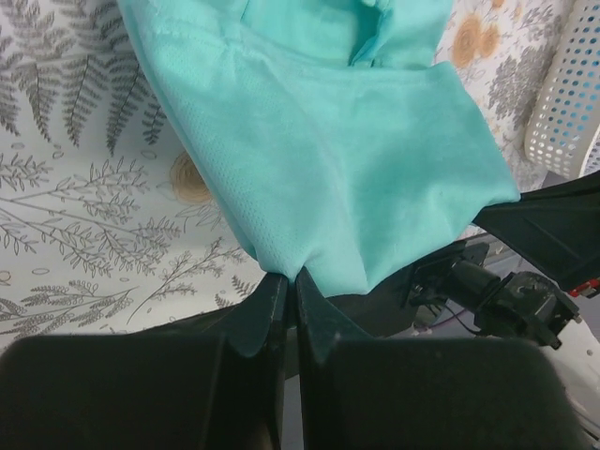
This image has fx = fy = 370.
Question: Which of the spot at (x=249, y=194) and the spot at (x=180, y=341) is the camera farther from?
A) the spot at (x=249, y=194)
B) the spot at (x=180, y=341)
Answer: A

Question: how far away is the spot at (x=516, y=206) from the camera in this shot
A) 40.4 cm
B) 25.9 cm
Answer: B

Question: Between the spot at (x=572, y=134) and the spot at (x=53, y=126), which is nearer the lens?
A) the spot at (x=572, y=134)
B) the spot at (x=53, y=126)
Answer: B

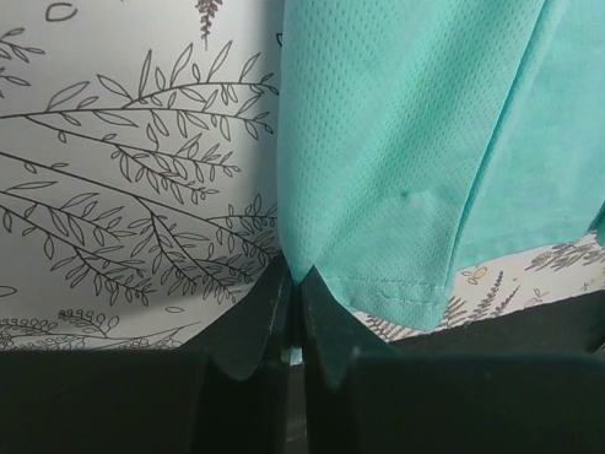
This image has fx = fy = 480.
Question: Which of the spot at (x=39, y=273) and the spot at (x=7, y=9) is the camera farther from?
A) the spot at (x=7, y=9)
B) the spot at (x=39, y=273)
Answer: B

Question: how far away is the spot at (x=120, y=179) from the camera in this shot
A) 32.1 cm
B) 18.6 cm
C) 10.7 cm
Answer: C

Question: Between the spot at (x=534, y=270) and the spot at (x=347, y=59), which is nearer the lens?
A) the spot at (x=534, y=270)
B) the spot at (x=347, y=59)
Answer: B

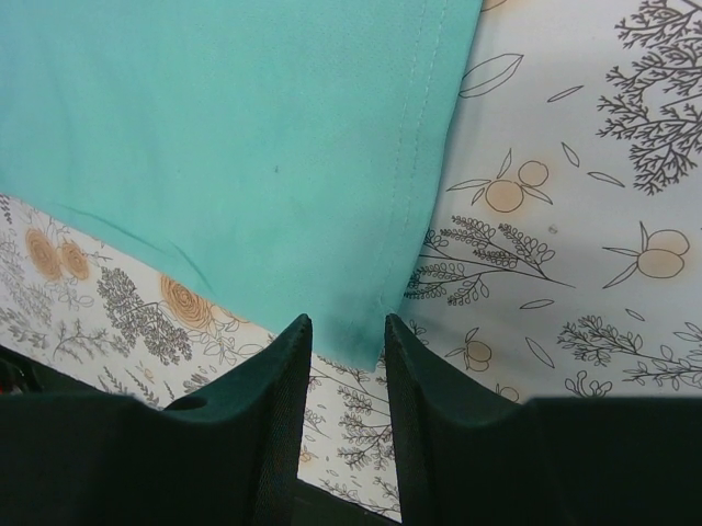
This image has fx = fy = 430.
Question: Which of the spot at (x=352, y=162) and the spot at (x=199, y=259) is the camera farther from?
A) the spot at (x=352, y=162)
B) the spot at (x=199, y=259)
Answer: B

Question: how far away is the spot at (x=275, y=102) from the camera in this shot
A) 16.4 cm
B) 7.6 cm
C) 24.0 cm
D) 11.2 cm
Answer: A

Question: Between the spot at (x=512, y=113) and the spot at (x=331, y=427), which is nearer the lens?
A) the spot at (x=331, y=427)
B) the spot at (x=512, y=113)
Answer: B

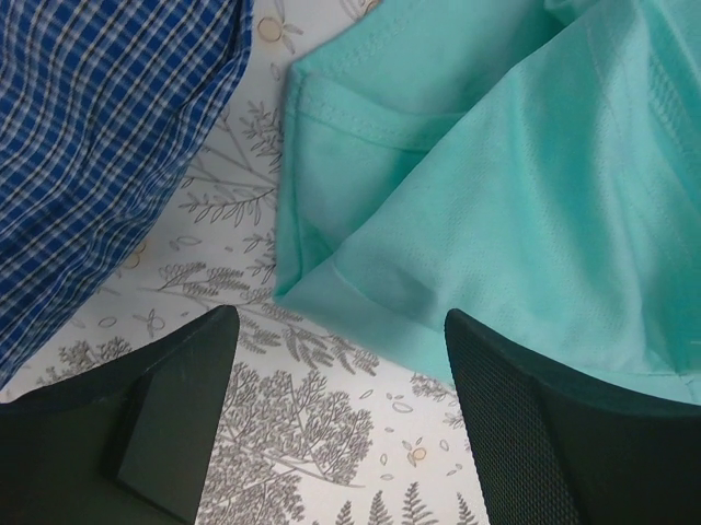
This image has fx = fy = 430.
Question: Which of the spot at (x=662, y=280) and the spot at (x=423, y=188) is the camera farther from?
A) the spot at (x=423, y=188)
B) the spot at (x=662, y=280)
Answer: B

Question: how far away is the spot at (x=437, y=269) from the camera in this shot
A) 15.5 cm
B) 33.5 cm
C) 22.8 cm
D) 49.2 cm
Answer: A

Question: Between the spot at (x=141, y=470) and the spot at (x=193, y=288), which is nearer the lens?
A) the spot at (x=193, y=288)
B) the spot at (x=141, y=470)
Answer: B

